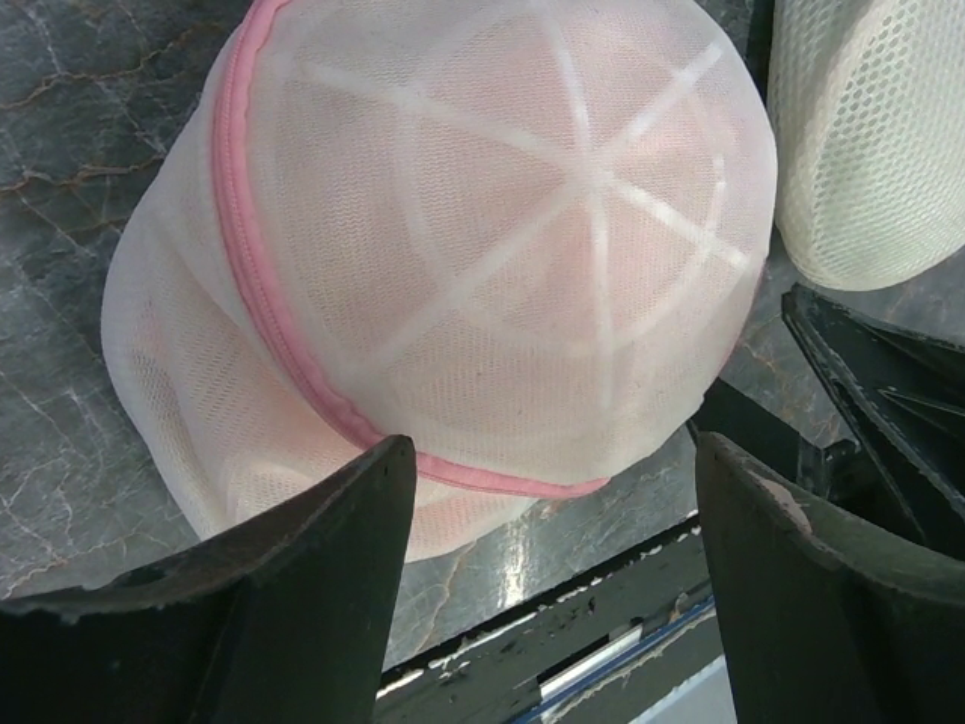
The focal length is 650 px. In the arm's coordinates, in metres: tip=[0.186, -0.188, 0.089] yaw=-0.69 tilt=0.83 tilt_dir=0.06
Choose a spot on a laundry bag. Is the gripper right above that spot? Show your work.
Laundry bag: at (441, 252)
Spot straight below the gripper: (505, 418)
Error right in the image ≈ -0.014 m
Error up in the image ≈ 0.043 m
Image right, in the arm's axes = (cos(yaw), sin(yaw)) = (cos(-0.69), sin(-0.69)) = (0.771, -0.637)
Image up, in the arm's axes = (-sin(yaw), cos(yaw)) = (0.637, 0.771)
Move = error right · image right + error up · image up = -0.014 · (0.771, -0.637) + 0.043 · (0.637, 0.771) = (0.017, 0.042) m
Target = tip + move = (0.186, -0.188) + (0.017, 0.042) = (0.203, -0.146) m
Distance to move = √(0.017² + 0.042²) = 0.045 m
Lined up (within 0.02 m)? 0.045 ≥ 0.02, so no
